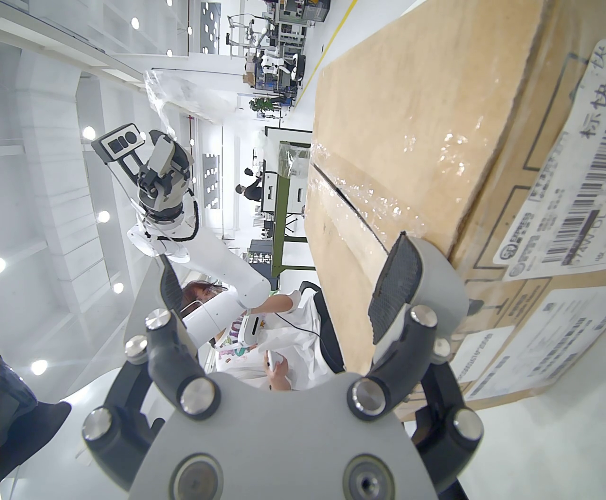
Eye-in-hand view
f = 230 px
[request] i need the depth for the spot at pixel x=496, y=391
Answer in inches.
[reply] The camera is 5.7 in from the spot at pixel x=496, y=391.
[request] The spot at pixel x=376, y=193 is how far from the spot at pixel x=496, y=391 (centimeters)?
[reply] Around 16.6 cm, point to point.
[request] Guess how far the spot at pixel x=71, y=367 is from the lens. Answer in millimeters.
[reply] 3738 mm from the camera.
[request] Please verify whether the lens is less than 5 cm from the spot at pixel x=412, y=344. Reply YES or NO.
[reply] NO
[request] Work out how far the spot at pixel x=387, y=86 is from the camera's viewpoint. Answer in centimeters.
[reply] It's 12.2 cm away.
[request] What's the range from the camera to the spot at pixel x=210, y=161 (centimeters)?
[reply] It's roughly 683.8 cm from the lens.
